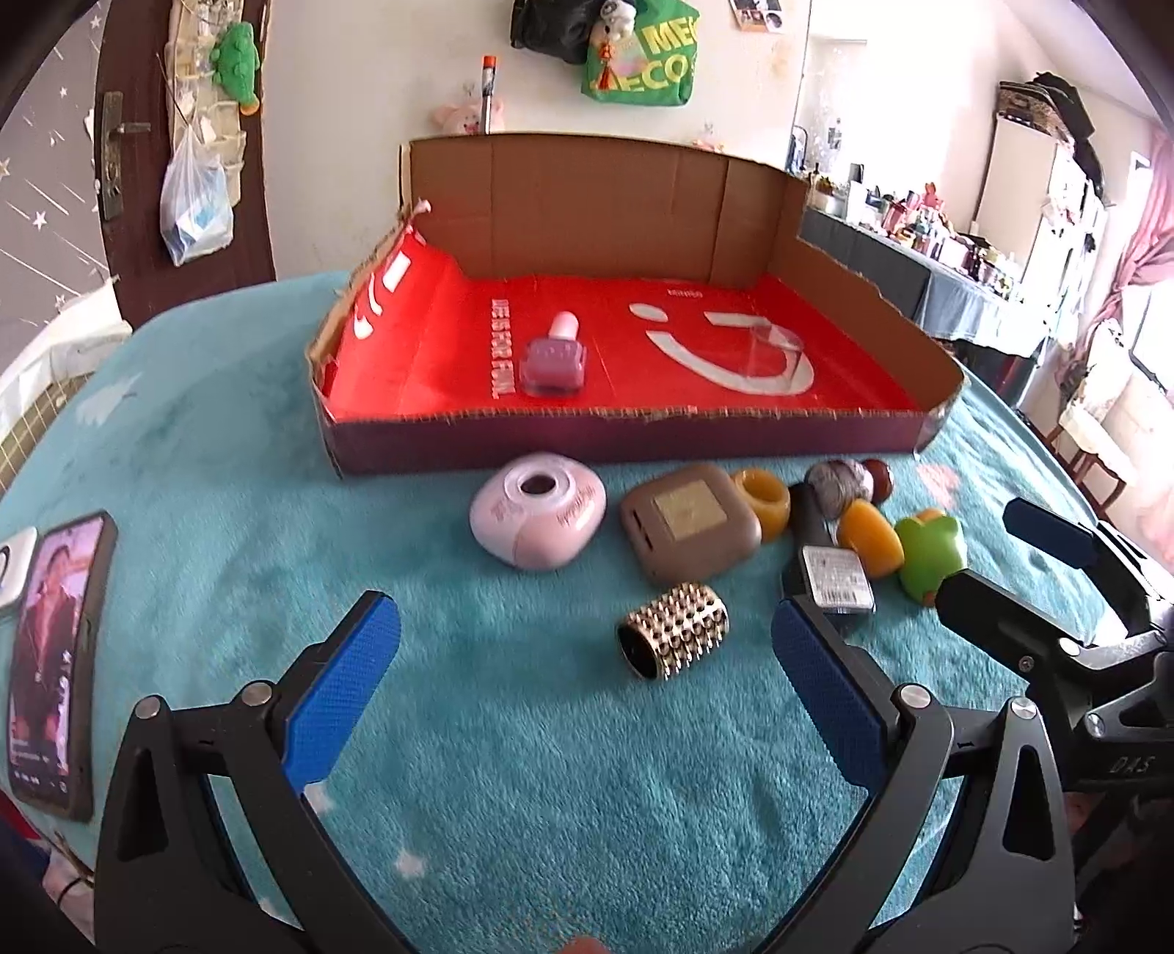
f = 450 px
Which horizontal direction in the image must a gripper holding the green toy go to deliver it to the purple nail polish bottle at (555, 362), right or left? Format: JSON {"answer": "left"}
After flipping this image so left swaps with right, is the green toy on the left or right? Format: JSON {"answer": "left"}
